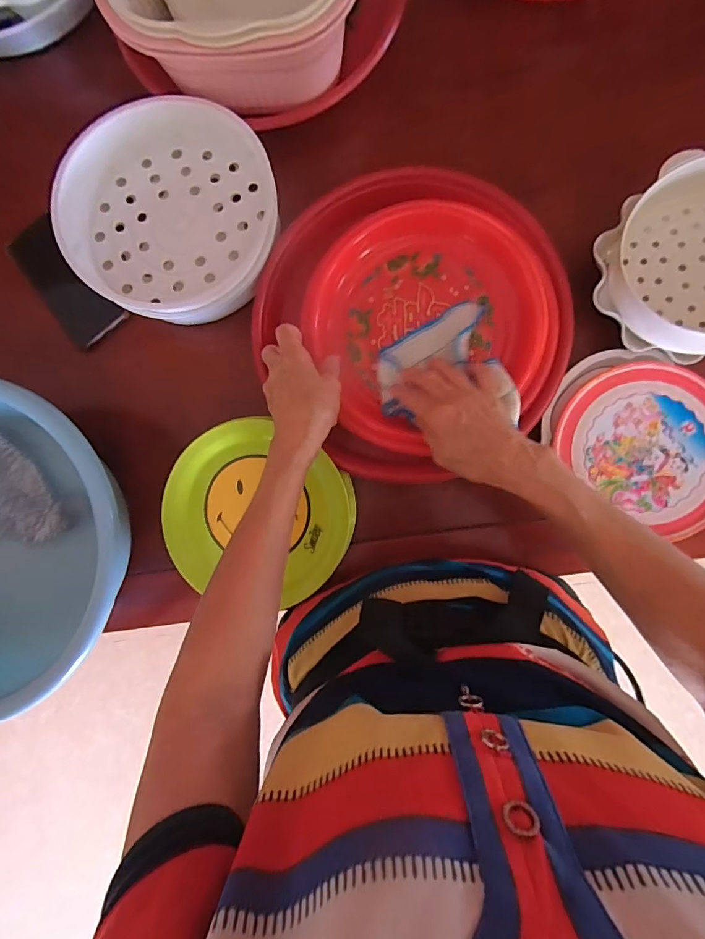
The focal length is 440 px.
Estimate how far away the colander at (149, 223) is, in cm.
46.1
